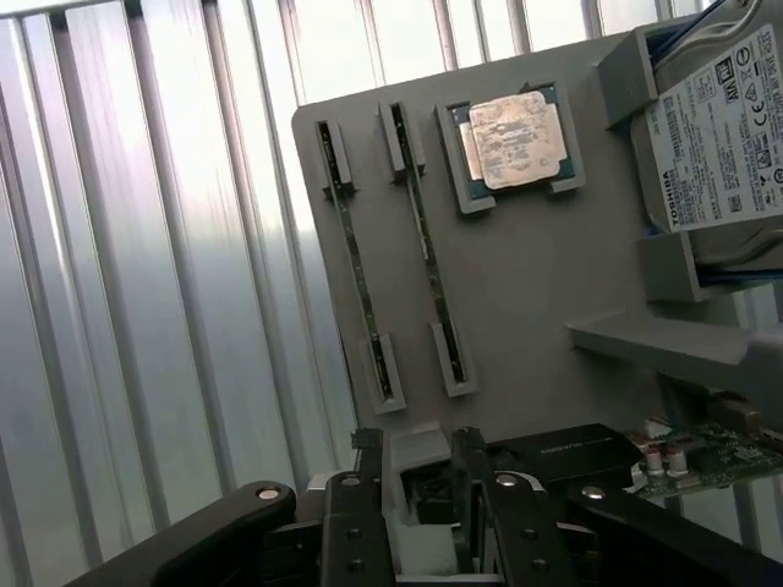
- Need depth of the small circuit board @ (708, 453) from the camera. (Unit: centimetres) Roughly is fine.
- Estimated at 19cm.
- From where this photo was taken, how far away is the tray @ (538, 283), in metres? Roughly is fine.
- About 0.25m from the camera.
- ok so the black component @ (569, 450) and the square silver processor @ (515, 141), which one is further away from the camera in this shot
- I'd go with the square silver processor.
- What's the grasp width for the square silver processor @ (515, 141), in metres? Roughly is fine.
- Looks like 0.05m.
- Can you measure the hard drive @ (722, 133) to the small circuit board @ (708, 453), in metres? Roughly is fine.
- My estimate is 0.13m.
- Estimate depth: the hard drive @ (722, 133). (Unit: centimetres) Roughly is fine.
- Roughly 18cm from the viewpoint.
